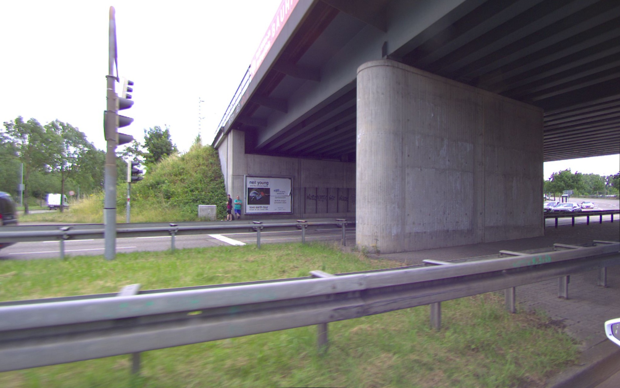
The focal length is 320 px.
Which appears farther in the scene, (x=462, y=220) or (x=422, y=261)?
(x=462, y=220)

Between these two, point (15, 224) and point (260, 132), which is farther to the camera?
point (260, 132)

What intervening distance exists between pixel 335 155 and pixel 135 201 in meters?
16.2

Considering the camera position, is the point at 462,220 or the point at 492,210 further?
the point at 492,210

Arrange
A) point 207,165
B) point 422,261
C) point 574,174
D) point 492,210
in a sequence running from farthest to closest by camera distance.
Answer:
1. point 574,174
2. point 207,165
3. point 492,210
4. point 422,261

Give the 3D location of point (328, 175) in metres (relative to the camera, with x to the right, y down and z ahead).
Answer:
(1.37, -1.69, 26.52)

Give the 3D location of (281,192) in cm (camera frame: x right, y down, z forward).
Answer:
(-237, -25, 2406)

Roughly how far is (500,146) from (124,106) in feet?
36.5

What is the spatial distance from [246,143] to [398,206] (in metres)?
19.3

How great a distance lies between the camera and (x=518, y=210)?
11.3 meters

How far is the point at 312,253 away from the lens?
24.0 ft

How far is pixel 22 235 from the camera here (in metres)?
6.17

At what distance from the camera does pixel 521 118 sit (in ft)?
37.6

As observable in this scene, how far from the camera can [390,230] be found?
317 inches

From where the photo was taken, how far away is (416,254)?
7.55m

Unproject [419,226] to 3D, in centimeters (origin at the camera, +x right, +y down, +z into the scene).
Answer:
(290, 78, 862)

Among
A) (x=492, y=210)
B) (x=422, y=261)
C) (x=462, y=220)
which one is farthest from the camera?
(x=492, y=210)

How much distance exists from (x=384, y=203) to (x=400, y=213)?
558 mm

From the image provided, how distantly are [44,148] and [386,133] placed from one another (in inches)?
1175

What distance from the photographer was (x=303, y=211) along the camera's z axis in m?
25.2

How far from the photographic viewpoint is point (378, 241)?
805 cm

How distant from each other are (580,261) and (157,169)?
92.4ft

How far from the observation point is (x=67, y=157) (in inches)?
1326
